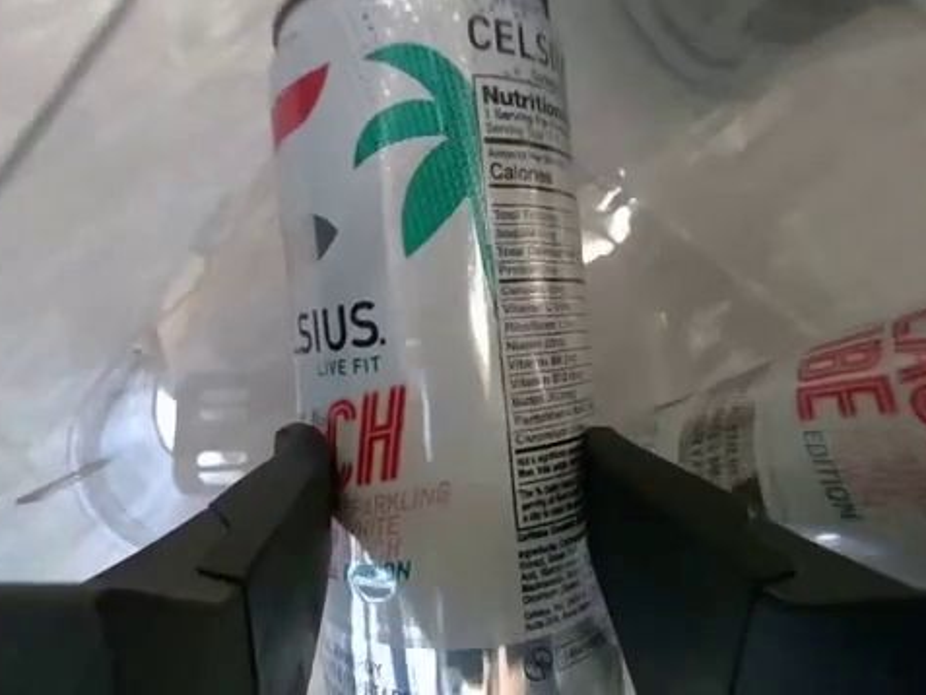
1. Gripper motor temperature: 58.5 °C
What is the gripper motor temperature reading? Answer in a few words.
58.5 °C
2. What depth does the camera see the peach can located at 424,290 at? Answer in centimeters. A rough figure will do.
10
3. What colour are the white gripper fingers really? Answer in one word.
Black
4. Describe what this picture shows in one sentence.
A gripper with two dark fingers is around a white Celsius can with a green palm tree on it, with another printed can lying to the right and clear plastic in the background.
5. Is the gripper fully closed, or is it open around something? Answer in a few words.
Partly open, around a can
